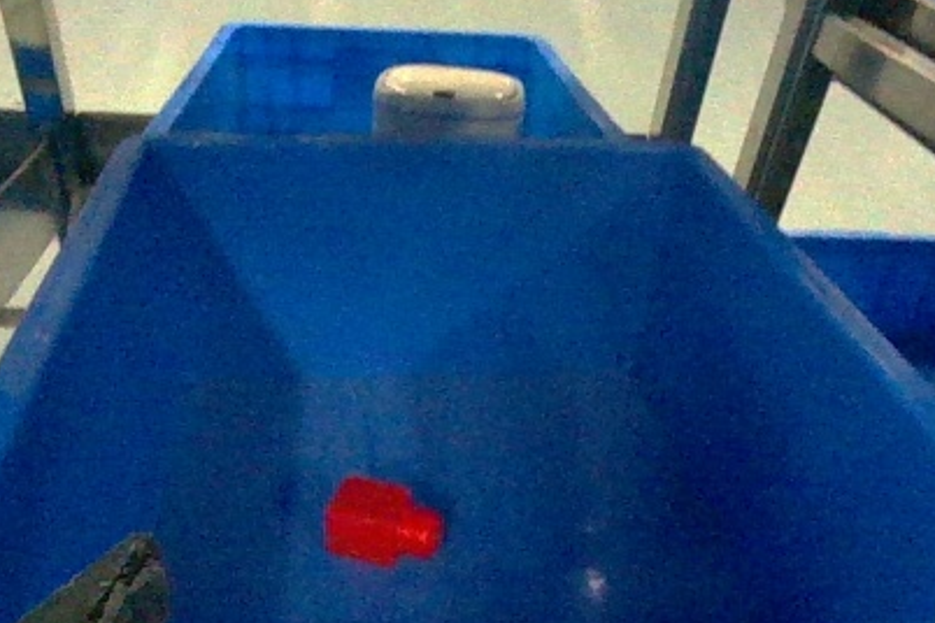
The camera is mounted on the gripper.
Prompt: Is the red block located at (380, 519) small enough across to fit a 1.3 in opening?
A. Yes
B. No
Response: B.

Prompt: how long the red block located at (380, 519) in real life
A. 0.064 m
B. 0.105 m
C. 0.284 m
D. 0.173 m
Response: A.

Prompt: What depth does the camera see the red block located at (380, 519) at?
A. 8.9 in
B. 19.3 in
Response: B.

